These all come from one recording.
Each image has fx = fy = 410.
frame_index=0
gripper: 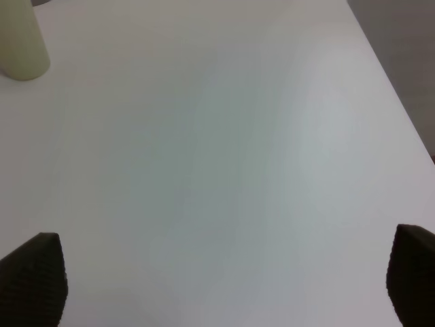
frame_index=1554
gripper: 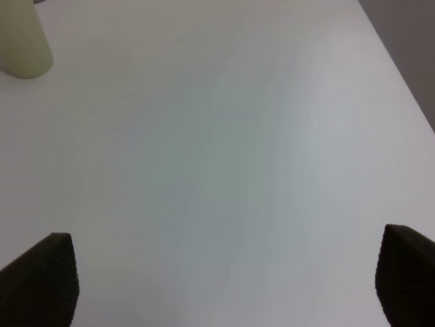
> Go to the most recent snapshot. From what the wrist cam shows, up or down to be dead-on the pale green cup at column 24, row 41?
up
